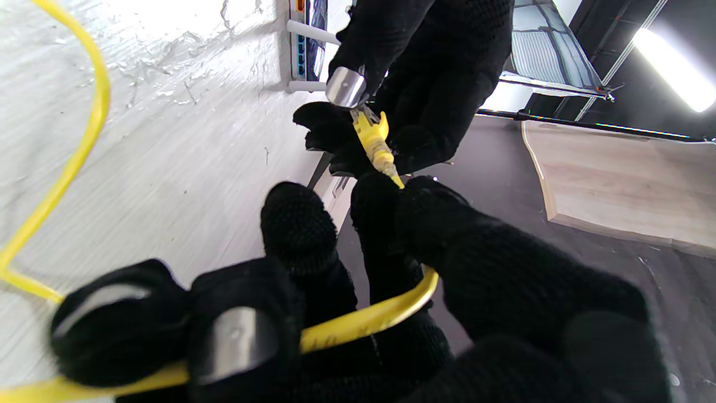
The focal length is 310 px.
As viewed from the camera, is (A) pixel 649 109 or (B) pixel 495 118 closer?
(B) pixel 495 118

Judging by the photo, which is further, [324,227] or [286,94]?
[286,94]

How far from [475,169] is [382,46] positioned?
2.401 feet

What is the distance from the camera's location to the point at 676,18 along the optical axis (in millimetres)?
2663

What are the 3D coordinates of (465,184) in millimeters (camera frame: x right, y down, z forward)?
(277, -45, 761)

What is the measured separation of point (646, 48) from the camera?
8.078 ft

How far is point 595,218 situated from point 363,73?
0.773 metres

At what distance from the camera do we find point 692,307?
54.2 centimetres

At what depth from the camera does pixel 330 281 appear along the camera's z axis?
0.094 metres

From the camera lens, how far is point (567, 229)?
667mm

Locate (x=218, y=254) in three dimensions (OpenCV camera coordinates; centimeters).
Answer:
(-15.8, 6.0, 35.4)

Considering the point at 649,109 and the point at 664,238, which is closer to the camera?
the point at 664,238

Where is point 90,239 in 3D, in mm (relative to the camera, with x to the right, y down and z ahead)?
(-165, 23, 189)

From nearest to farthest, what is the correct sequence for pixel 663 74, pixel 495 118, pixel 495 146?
pixel 495 146, pixel 495 118, pixel 663 74

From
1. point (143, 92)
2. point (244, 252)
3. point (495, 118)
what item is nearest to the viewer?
point (143, 92)

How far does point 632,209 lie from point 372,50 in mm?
873

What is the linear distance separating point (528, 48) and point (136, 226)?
6.954 ft

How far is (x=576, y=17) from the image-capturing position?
3.276 meters

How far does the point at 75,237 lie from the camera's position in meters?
0.179

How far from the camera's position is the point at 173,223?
265mm

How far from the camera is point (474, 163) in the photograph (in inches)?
32.53

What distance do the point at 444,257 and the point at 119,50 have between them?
0.223 m
